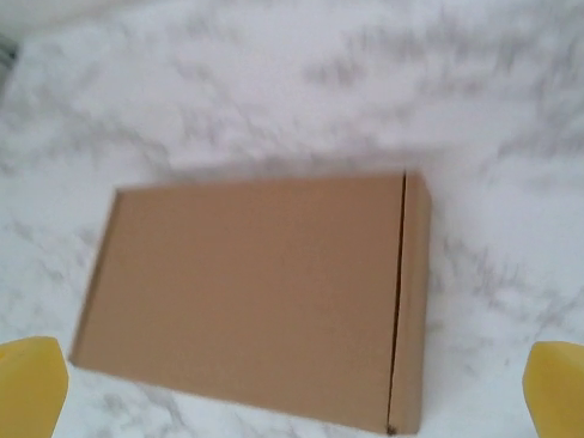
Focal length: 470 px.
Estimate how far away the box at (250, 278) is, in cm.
33.0
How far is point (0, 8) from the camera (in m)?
0.725
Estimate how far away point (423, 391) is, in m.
0.305
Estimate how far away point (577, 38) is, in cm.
34.7
